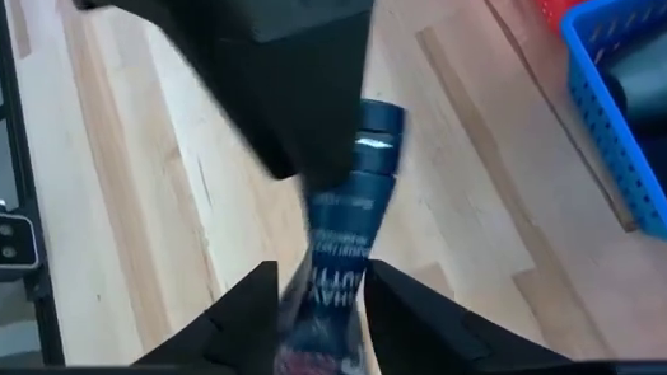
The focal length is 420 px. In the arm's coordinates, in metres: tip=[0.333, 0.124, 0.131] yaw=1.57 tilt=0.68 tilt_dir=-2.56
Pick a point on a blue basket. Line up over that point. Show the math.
Blue basket: pixel (631, 10)
Going straight down, the gripper lands at: (329, 284)
Gap right in the picture ≈ 0.107 m
Gap up in the picture ≈ 0.119 m
Picture right, in the arm's axes = (cos(yaw), sin(yaw)) = (cos(1.57), sin(1.57)) = (0.001, 1.000)
Picture up, in the arm's axes = (-sin(yaw), cos(yaw)) = (-1.000, 0.001)
Move = gap right × picture right + gap up × picture up = 0.107 × (0.001, 1.000) + 0.119 × (-1.000, 0.001) = (-0.119, 0.107) m
New position = tip + move = (0.333, 0.124) + (-0.119, 0.107) = (0.214, 0.231) m
Distance to move = √((-0.119)² + 0.107²) = 0.160 m
Already lined up (within 0.02 m)? 0.160 ≥ 0.02, so no
